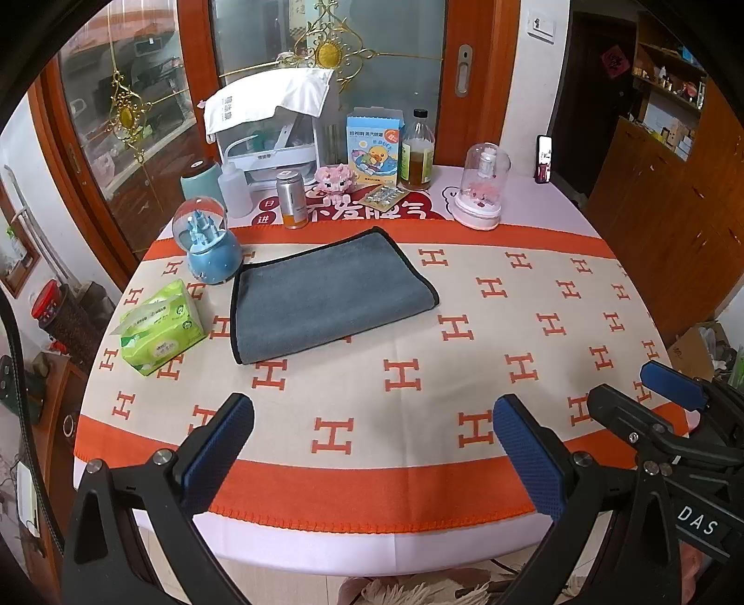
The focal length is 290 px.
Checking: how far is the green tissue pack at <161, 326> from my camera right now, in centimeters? 33.1cm
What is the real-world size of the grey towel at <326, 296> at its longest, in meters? 0.298m
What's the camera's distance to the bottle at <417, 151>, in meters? 0.555m
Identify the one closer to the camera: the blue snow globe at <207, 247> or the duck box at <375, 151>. the blue snow globe
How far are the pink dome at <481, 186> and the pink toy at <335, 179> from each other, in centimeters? 30.3cm
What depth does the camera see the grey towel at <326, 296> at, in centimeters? 42.5cm
